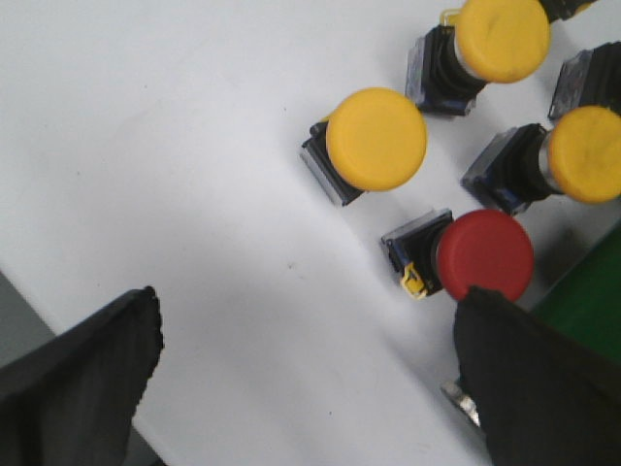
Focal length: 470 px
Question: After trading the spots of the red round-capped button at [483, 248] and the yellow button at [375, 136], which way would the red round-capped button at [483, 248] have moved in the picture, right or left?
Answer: left

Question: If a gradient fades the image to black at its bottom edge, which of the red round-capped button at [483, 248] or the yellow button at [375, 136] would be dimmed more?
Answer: the red round-capped button

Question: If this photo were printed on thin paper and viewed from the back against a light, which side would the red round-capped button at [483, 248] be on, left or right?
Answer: left

